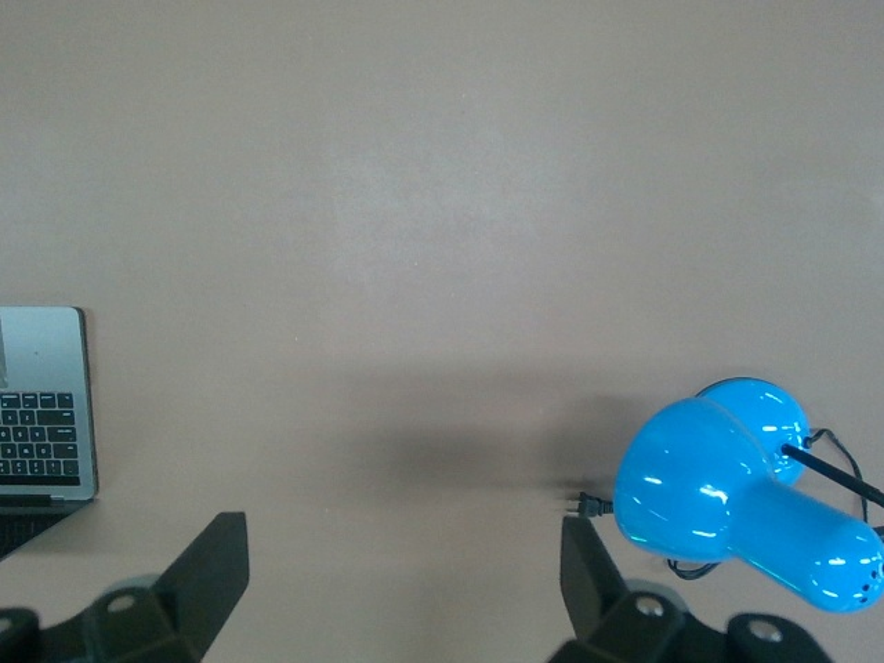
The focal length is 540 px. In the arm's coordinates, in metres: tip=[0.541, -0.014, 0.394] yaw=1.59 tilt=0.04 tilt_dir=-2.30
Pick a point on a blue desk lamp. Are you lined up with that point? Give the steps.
Blue desk lamp: at (734, 497)
Where the gripper would land: (444, 357)
Error right in the picture ≈ 0.181 m
Error up in the picture ≈ -0.056 m
Picture right, in the arm's axes = (cos(yaw), sin(yaw)) = (cos(1.59), sin(1.59)) = (-0.019, 1.000)
Picture up, in the arm's axes = (-sin(yaw), cos(yaw)) = (-1.000, -0.019)
Move = error right × picture right + error up × picture up = 0.181 × (-0.019, 1.000) + (-0.056) × (-1.000, -0.019) = (0.053, 0.182) m
Goal = tip + move = (0.541, -0.014) + (0.053, 0.182) = (0.594, 0.168) m
Length of the move = √(0.053² + 0.182²) = 0.190 m
Lined up (within 0.02 m)? 0.190 ≥ 0.02, so no
